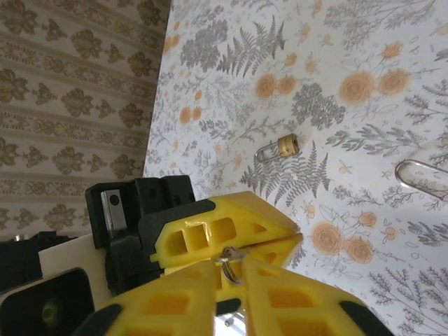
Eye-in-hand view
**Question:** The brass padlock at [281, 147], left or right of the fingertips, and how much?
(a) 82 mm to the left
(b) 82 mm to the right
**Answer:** (b) 82 mm to the right

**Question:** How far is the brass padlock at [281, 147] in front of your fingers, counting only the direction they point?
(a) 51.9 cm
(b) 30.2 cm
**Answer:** (b) 30.2 cm

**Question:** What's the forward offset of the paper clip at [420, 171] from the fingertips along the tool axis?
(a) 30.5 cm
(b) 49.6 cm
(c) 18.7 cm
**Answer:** (c) 18.7 cm

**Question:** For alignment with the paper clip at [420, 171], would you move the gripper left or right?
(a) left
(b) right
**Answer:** (b) right

